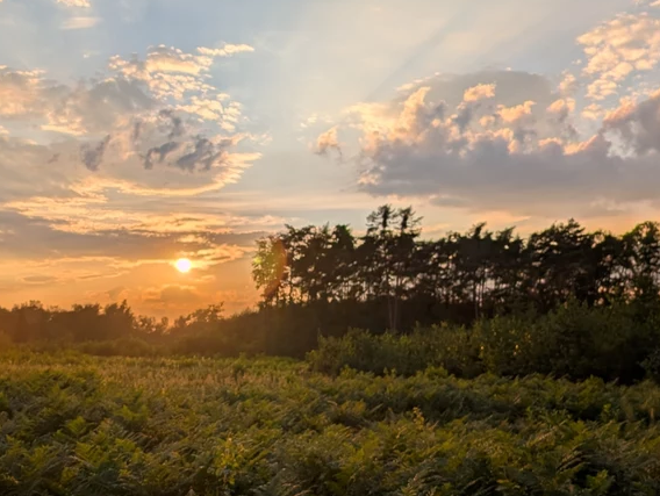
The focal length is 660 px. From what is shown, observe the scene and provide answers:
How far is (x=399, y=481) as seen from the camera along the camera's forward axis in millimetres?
5997

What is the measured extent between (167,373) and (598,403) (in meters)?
14.8

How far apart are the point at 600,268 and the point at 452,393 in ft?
163

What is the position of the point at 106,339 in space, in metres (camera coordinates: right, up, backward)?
(-22.14, -9.14, -62.40)

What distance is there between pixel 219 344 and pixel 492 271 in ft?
84.9

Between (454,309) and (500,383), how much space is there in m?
51.2

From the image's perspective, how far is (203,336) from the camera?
60.3m

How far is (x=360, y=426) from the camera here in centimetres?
1093

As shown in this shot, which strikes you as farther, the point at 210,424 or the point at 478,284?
the point at 478,284

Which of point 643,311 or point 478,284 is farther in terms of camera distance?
point 478,284

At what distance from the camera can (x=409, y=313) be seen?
66817 mm

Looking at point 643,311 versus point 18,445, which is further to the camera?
point 643,311

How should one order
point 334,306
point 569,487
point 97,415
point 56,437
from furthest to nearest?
point 334,306
point 97,415
point 56,437
point 569,487

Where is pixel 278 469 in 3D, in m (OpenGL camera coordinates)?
(-0.51, -2.11, -6.21)

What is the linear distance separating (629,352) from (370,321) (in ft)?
150

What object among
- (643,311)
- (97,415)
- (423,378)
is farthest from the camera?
(643,311)

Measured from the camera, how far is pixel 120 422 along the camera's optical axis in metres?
9.01

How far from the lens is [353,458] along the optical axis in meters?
6.41

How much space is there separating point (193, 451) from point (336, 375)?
18.4 m

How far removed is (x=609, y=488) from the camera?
22.8ft

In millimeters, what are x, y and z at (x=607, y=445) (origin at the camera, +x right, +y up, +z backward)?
(3005, -2197, -7850)

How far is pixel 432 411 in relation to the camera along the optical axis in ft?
40.8

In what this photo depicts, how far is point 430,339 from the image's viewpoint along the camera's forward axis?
27.4 metres
